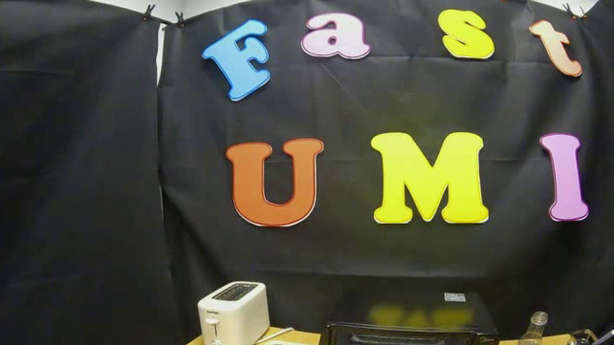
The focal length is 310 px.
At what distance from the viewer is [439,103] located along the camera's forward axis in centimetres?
84.1

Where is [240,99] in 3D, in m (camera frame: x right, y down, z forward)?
(-0.207, -0.276, 0.962)

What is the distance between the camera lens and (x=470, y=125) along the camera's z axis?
31.95 inches

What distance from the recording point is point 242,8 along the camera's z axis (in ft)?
3.34

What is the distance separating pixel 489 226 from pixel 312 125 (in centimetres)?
60.0

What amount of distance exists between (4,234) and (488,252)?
124.8cm

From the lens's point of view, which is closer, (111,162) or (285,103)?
(111,162)

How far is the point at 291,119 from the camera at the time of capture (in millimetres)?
921

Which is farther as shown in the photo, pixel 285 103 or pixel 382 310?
pixel 285 103

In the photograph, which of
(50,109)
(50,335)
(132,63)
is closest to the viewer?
(50,335)

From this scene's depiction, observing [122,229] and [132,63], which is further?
[132,63]

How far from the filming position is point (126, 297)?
688mm

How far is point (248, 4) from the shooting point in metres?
1.02

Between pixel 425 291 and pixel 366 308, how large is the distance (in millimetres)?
298

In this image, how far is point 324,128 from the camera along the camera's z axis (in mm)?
898

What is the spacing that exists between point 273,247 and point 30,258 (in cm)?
67.8

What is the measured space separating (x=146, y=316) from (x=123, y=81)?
85.4 cm

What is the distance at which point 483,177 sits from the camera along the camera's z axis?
0.77 m

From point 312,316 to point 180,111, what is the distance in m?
0.83

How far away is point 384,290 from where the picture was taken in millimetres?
744

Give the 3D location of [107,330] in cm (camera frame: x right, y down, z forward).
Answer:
(-55.1, 47.8, 60.5)

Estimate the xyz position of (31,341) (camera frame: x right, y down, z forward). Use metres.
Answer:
(-0.685, 0.443, 0.407)

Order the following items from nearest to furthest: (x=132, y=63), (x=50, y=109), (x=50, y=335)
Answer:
(x=50, y=335) → (x=50, y=109) → (x=132, y=63)
